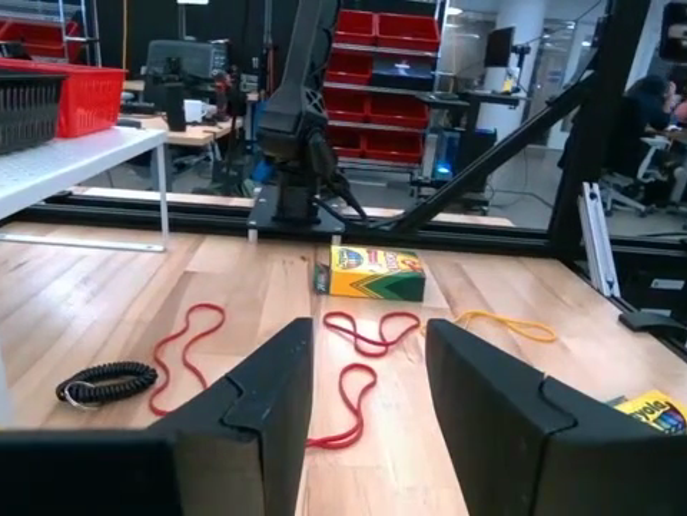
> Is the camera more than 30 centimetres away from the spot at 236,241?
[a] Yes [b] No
a
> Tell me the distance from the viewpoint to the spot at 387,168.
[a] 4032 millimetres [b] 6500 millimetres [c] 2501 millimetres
a
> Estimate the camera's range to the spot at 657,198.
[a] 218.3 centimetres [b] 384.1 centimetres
b
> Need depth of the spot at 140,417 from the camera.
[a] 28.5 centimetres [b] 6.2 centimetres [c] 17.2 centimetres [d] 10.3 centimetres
a
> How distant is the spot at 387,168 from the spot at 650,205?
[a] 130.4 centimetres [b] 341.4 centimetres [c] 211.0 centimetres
c
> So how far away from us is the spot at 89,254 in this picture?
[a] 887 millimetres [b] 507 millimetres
b
